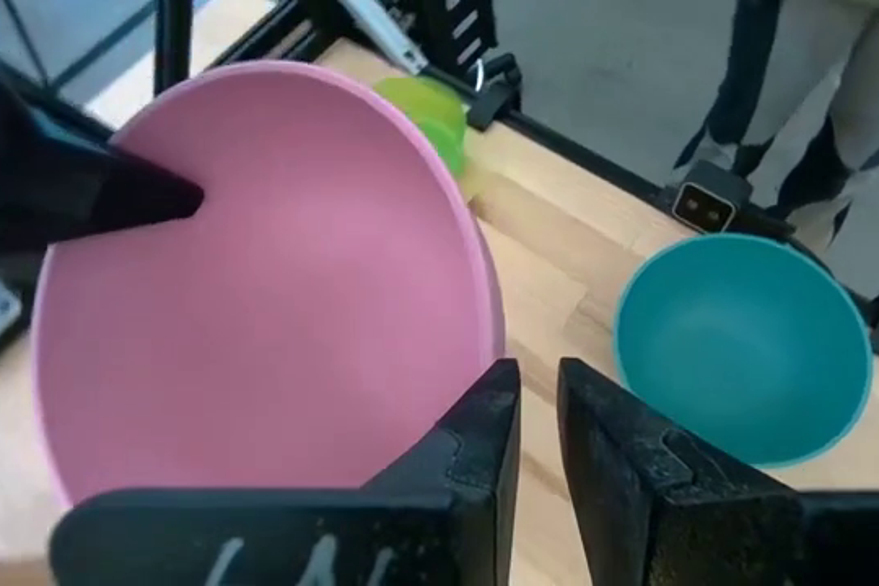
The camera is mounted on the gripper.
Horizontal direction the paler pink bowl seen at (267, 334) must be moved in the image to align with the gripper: right.
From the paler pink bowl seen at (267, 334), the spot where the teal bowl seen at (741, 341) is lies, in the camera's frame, 10.2 in to the right, 0.7 in down and 7.2 in forward.
